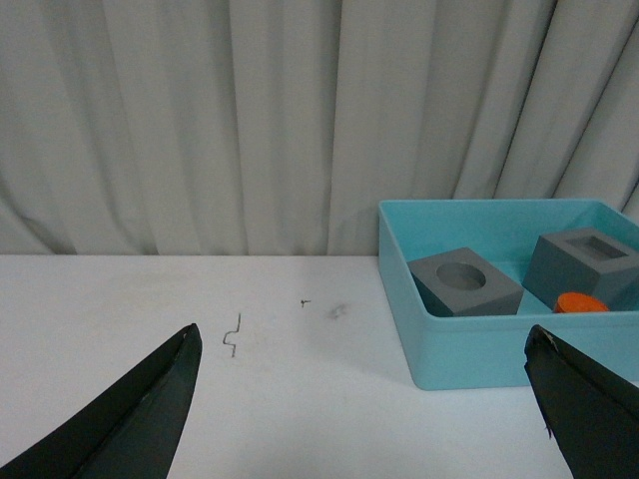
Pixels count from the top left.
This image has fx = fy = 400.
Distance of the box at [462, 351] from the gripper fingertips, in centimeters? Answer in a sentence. The Euclidean distance from the gripper fingertips to the box at [462, 351] is 30 centimeters.
